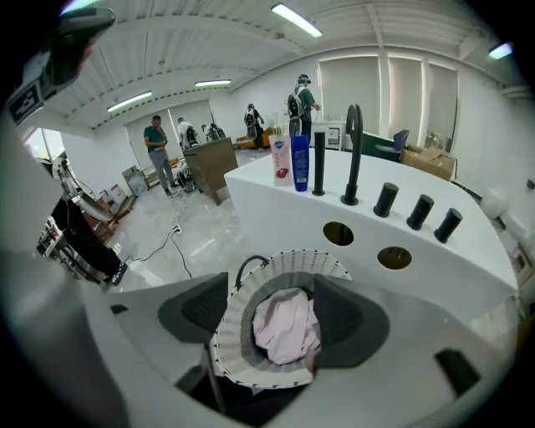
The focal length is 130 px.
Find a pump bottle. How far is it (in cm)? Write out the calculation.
Position in the image: (282, 161)
Edge pixels: (279, 134), (282, 186)
Apparent size = sqrt((282 - 279)**2 + (186 - 134)**2) = 52 px
True size ~ 18.8 cm
Distance = focal length * true size / apparent size = 130 * 18.8 / 52 = 47.0 cm
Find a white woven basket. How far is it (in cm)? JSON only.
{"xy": [231, 322], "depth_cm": 35.1}
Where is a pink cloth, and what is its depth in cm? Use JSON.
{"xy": [286, 327], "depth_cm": 38.8}
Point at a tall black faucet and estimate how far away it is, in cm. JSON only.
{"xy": [355, 159], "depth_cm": 29.1}
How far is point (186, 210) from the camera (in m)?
1.70
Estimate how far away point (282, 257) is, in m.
0.45
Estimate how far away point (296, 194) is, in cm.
44.3
